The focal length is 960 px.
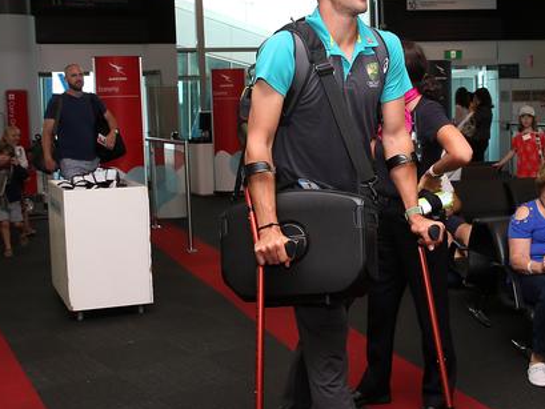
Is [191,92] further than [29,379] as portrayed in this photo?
Yes

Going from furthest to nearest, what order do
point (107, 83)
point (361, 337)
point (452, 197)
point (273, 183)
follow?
point (107, 83), point (361, 337), point (452, 197), point (273, 183)

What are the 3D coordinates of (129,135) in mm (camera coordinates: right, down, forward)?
(-1840, -892, 12539)

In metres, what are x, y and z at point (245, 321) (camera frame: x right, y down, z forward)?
(-0.17, 0.77, 6.29)

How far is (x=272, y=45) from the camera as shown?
2858mm

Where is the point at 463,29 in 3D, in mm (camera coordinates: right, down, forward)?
(4130, -3779, 20882)

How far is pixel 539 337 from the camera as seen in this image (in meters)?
4.71

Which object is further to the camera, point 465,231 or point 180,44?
point 180,44

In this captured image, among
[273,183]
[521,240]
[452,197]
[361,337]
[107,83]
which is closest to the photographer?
[273,183]

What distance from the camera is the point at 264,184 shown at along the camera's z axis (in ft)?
9.07

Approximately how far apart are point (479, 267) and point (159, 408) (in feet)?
7.57

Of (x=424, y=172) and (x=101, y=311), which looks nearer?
(x=424, y=172)

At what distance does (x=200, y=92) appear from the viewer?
66.6ft

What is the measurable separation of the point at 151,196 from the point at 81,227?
5227 millimetres

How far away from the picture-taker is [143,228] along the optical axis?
6.58 metres

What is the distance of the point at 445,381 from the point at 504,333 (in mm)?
2853

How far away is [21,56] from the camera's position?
15.0 metres

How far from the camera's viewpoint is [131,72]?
40.8ft

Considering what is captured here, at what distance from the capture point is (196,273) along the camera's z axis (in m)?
8.20

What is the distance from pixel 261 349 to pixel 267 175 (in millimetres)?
506

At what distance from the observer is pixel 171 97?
19766mm

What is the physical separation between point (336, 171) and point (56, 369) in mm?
2866

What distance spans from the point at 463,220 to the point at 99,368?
2730mm
